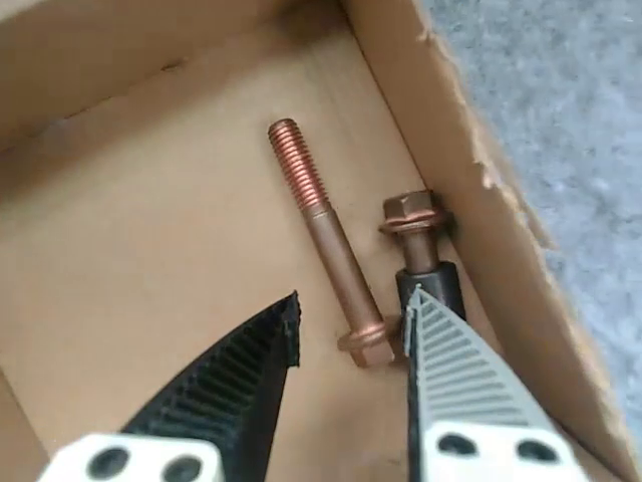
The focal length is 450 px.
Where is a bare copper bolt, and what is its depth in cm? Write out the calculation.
Pixel: (326, 246)
Endpoints: (289, 119), (372, 365)
Size in the image = √((372 − 289)² + (365 − 119)²) = 260 px
Physical size ≈ 7.9 cm
Distance = focal length × physical size / size in the image = 450 × 7.9 / 260 = 13.7 cm
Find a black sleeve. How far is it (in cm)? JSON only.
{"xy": [426, 276], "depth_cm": 13.0}
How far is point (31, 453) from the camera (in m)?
0.143
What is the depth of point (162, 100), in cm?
14.7
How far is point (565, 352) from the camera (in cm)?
10.4
